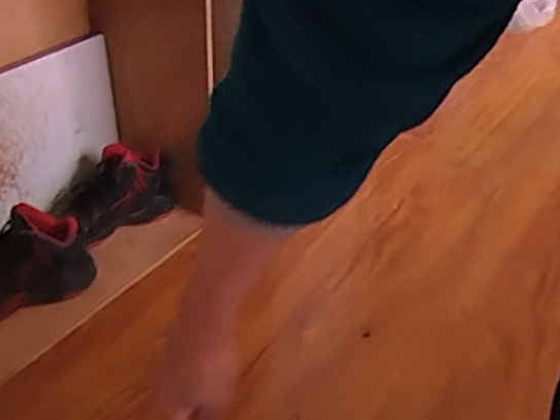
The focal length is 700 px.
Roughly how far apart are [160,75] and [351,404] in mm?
606

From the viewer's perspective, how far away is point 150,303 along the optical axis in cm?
113.8

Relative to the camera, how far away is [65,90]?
121.9cm

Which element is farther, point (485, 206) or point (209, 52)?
point (485, 206)

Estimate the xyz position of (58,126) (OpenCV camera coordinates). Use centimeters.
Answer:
(-39.8, -15.0, 123.2)

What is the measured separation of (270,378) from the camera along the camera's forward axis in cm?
101.1

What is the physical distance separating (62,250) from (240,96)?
2.697 feet

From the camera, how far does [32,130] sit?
1.185 meters

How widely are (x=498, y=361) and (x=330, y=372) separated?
25.8 centimetres

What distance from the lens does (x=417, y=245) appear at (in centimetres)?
123.6

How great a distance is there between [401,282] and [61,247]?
1.822 feet

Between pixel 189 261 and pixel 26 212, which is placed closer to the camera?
pixel 26 212

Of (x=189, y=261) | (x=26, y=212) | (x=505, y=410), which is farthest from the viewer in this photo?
(x=189, y=261)

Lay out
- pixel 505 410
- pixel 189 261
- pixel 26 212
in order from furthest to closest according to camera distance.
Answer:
pixel 189 261
pixel 26 212
pixel 505 410

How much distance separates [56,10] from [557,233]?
101.7 centimetres

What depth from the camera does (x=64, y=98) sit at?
48.17 inches

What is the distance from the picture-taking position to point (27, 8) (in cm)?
110.3

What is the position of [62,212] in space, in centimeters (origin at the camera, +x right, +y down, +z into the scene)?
(-38.1, 0.3, 121.0)

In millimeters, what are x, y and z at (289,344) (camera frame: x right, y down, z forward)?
(14, 201, 1061)

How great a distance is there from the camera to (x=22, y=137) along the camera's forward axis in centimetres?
116.8

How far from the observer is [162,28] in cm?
108.6

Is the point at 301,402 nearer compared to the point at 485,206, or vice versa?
the point at 301,402

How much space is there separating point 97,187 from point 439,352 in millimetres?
638
